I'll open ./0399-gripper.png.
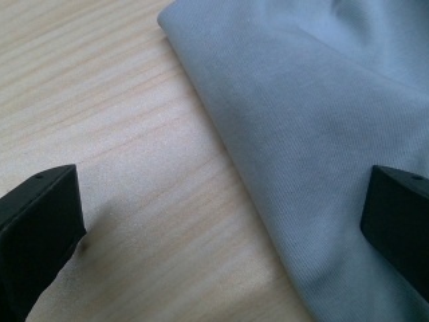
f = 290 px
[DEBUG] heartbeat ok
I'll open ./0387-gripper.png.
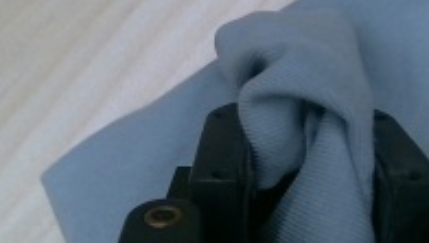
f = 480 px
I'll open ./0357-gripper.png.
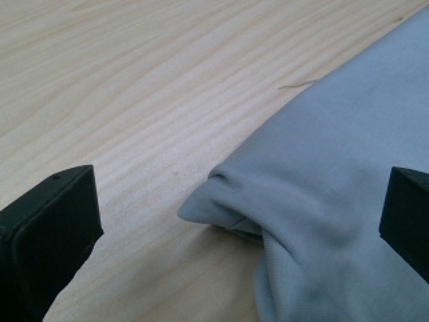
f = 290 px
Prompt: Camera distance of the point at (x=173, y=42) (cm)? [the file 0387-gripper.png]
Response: 17.4

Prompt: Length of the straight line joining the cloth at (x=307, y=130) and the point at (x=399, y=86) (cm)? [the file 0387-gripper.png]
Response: 4.4

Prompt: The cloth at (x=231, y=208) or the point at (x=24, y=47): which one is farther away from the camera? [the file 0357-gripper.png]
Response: point at (x=24, y=47)

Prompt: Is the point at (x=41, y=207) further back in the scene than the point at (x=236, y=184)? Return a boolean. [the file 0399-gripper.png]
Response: false

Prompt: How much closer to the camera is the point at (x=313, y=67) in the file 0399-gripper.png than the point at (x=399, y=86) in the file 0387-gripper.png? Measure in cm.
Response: 2.6

